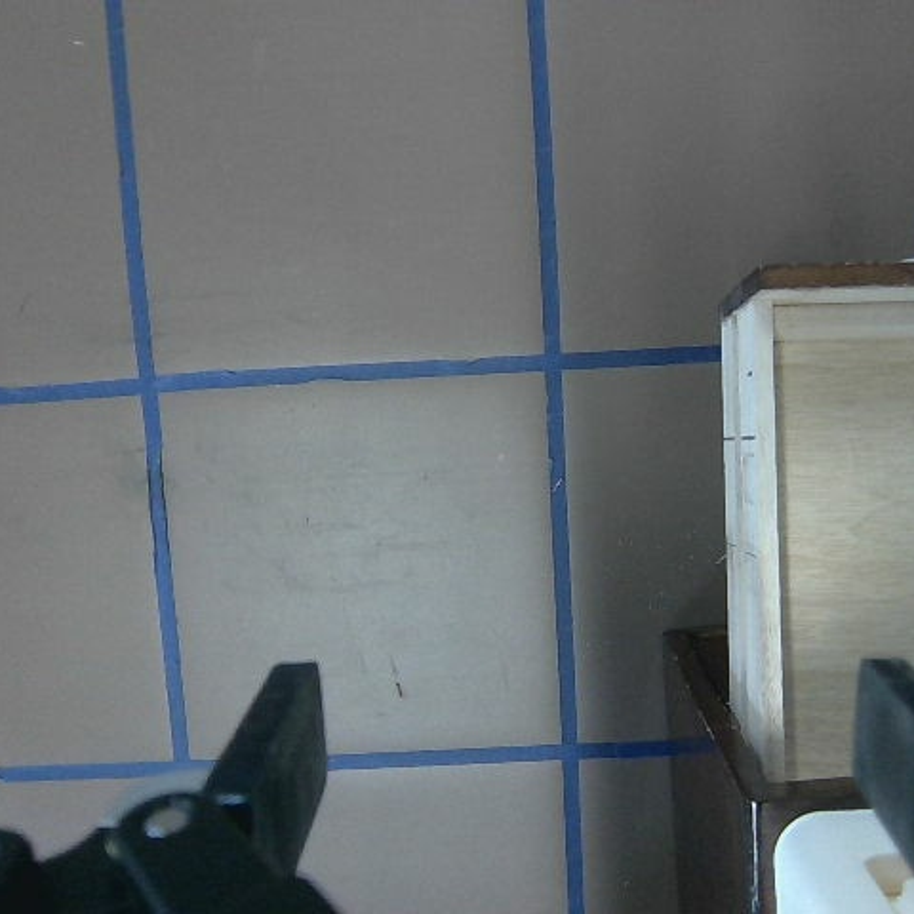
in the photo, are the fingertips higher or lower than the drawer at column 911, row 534 In the photo, the fingertips appear lower than the drawer at column 911, row 534.
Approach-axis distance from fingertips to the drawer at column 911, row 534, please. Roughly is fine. 25 centimeters from the fingertips.
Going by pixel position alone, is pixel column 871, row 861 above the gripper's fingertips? No.
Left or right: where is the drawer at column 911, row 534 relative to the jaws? Right.
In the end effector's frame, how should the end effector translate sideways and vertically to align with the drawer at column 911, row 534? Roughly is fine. Move 16 centimeters right and 5 centimeters down.
